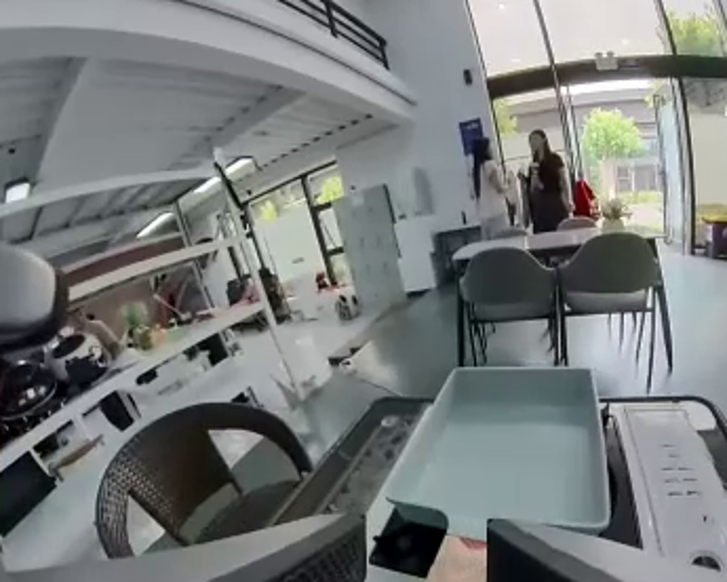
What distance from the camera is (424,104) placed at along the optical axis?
14.202ft

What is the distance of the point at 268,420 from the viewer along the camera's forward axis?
832 mm

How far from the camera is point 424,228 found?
4335 millimetres

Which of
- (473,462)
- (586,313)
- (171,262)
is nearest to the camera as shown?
(473,462)

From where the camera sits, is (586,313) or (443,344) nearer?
(586,313)

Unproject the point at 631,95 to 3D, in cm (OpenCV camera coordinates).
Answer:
(327.7, -280.3, 314.6)

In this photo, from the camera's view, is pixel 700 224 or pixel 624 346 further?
pixel 700 224

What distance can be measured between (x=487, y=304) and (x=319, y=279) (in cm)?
465.6

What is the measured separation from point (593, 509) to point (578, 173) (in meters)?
4.75

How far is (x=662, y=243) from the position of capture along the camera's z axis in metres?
3.45

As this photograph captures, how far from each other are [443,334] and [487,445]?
2.48 m

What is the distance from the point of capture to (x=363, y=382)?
2.20 meters

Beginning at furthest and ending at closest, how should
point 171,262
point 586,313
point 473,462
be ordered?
point 171,262 → point 586,313 → point 473,462

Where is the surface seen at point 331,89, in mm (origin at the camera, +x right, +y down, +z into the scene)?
(-343, -1905, 2946)

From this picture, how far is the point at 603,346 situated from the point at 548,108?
354.3 cm

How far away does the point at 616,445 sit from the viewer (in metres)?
0.23

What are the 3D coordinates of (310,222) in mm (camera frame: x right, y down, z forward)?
(-939, -1221, 5848)

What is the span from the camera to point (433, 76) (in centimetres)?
418.4

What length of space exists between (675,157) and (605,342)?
3.49 meters

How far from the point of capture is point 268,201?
6263mm

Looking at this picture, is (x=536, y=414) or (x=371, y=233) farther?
(x=371, y=233)

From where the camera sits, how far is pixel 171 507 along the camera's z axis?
26.85 inches

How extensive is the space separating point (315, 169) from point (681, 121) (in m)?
5.50
